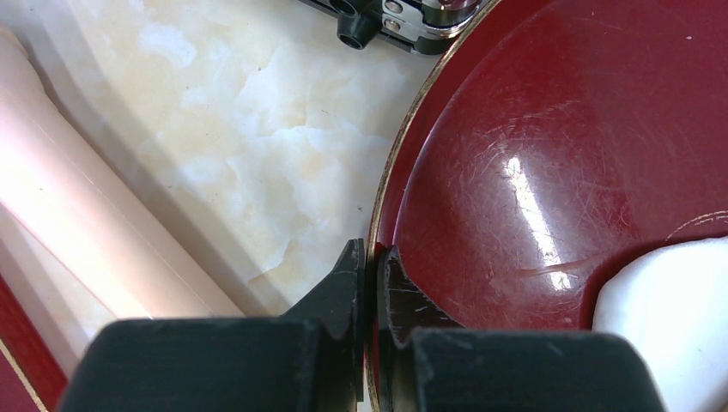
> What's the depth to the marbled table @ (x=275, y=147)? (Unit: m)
0.158 meters
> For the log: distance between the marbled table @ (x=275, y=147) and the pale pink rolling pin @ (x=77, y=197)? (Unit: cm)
7.7 centimeters
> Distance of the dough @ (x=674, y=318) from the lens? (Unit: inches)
5.7 inches
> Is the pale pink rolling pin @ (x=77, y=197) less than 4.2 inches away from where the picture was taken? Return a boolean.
False
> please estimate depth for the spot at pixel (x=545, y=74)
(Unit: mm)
147 millimeters
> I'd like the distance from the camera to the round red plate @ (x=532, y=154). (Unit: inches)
5.9 inches
